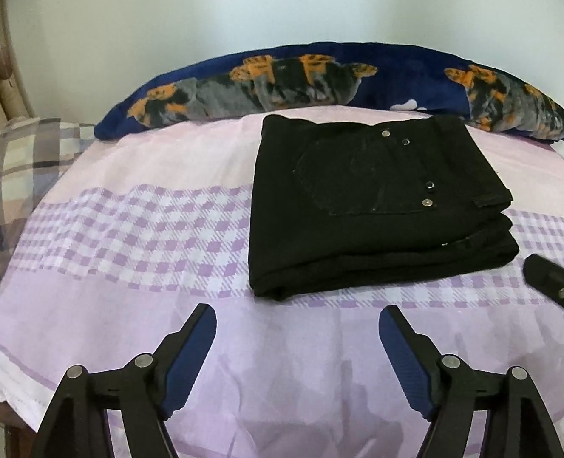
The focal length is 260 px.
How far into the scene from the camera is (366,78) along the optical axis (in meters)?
0.36

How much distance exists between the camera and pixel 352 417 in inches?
5.31

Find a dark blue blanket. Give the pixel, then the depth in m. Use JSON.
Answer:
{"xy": [338, 82], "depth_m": 0.366}

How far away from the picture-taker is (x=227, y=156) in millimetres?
339

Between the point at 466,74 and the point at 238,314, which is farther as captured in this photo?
the point at 466,74

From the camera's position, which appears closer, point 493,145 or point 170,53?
point 493,145

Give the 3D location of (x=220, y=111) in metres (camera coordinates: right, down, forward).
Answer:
(-0.106, -0.199, 0.404)

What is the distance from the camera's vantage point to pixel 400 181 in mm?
238

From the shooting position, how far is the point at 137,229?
0.26 metres

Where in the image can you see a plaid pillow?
[2, 188]

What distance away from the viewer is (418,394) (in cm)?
6.3

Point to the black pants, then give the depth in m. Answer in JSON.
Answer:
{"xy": [376, 201], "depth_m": 0.229}

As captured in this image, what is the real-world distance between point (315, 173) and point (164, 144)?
263mm

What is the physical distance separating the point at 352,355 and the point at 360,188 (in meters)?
0.15

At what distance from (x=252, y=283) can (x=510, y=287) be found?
0.802ft

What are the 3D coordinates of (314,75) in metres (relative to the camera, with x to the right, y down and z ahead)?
(0.049, -0.245, 0.364)

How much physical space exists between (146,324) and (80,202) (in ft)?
0.79

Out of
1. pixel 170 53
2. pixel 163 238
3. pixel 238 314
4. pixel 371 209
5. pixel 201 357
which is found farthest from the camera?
pixel 170 53

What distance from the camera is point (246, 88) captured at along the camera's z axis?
38.2 cm

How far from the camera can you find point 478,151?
22.2 centimetres
